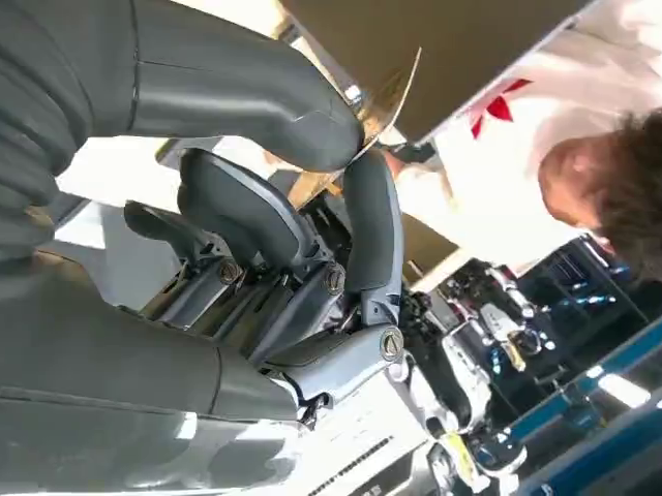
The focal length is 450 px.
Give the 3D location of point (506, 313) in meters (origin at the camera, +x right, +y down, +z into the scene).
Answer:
(1.594, 0.597, 3.955)

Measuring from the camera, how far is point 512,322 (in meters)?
3.885

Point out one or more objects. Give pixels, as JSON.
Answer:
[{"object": "card", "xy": [379, 109]}]

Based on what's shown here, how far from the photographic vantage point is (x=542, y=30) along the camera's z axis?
282 mm

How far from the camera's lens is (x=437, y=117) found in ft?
0.984

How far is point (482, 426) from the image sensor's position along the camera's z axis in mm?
1978

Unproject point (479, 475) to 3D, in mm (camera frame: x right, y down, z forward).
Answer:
(655, 1006, 1913)

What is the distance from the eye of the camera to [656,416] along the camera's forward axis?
10.785ft

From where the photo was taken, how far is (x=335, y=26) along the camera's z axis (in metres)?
0.386

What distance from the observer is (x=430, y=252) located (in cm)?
256.9

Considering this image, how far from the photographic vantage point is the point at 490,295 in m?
4.079
